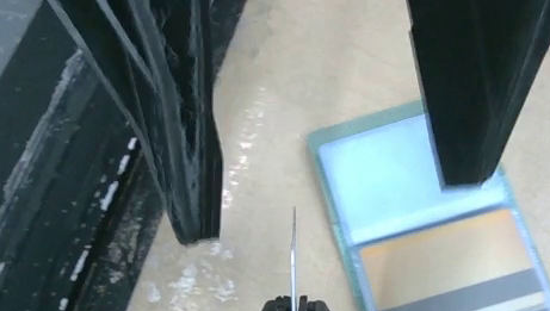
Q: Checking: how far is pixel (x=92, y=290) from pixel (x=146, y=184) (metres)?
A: 0.072 m
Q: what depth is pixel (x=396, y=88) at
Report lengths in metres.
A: 0.328 m
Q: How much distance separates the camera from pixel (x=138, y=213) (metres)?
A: 0.325 m
